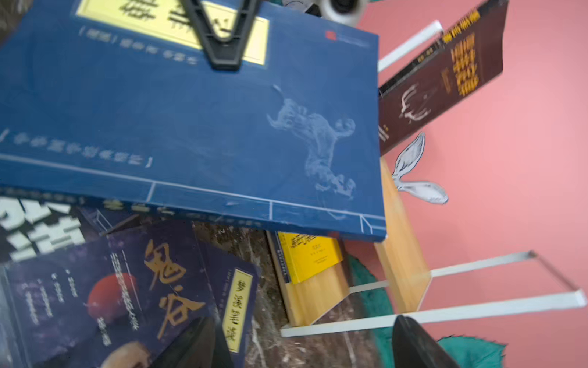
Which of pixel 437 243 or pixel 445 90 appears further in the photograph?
pixel 437 243

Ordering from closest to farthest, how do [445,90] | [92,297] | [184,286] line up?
1. [92,297]
2. [184,286]
3. [445,90]

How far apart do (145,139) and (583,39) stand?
0.739m

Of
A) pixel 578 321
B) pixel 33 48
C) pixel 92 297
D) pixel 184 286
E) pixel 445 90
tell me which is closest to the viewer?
pixel 33 48

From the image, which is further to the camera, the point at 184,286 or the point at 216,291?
the point at 216,291

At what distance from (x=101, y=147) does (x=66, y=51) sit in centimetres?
5.1

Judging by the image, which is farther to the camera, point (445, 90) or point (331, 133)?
point (445, 90)

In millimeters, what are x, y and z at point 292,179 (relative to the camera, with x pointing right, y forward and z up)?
(0, 131, 2)

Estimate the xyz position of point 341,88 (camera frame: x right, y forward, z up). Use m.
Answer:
(0.030, 0.157, 0.056)

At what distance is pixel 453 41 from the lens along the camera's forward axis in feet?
0.929

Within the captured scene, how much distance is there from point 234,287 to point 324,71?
286 millimetres

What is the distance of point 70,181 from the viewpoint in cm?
10.6

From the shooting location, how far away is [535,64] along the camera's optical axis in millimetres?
493

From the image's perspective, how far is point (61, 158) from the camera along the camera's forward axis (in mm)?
108

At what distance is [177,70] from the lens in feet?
0.440

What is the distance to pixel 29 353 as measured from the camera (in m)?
0.181

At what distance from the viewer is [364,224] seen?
5.26 inches

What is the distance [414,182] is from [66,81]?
634 mm

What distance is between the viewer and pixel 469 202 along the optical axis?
21.36 inches

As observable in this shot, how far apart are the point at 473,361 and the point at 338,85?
662 millimetres

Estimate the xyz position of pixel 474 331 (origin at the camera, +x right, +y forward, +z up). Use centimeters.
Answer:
(39.5, 52.2, -30.0)

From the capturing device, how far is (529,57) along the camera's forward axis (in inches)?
19.62
